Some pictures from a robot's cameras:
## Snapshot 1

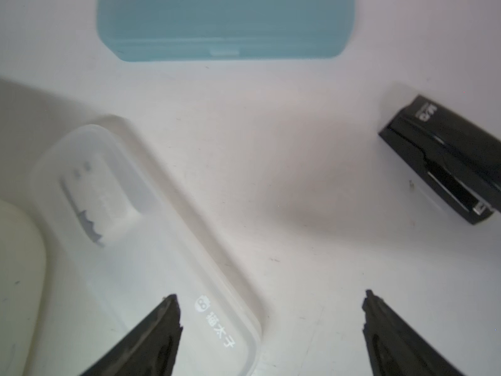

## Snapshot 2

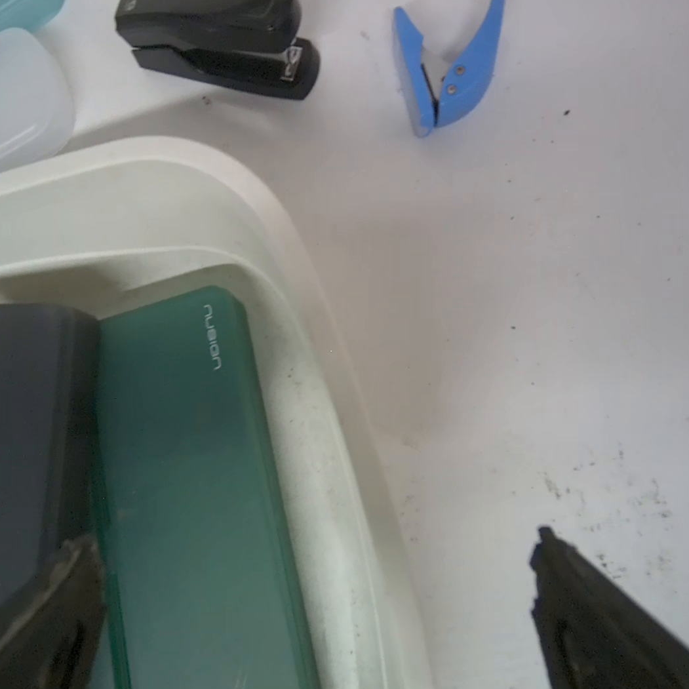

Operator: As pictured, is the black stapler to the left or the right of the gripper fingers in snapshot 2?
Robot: left
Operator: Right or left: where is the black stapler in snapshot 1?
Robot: right
